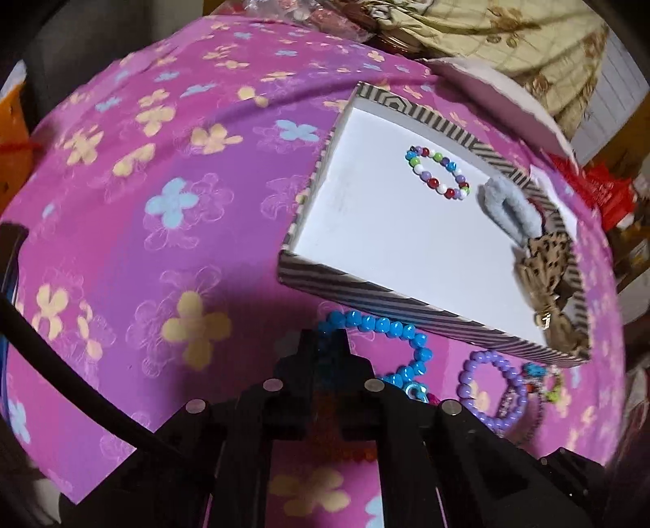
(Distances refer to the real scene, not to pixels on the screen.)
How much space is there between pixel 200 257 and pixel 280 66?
0.313m

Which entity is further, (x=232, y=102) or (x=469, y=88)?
(x=469, y=88)

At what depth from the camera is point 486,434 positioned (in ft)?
0.166

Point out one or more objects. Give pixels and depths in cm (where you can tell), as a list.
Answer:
- beaded bracelet (437, 173)
- pink cloth (163, 228): 13.5 cm

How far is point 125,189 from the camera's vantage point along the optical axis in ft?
0.441

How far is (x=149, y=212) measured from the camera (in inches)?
5.33

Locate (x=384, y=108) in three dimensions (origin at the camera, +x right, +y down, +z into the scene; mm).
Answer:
(66, -182, 228)

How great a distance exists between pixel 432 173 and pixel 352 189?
9.9 centimetres

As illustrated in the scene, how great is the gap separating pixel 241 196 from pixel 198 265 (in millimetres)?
56

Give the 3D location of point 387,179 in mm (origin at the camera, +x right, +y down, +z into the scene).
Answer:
(52, -78, 196)

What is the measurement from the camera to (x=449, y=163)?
0.225 metres

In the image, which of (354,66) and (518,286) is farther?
(354,66)

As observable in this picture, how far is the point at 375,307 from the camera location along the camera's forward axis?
0.131 meters

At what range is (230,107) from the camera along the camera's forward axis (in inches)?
7.08

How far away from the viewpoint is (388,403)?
70 millimetres

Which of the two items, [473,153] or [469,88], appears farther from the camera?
[469,88]

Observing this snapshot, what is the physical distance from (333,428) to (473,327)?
0.094m

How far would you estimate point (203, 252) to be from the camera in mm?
136
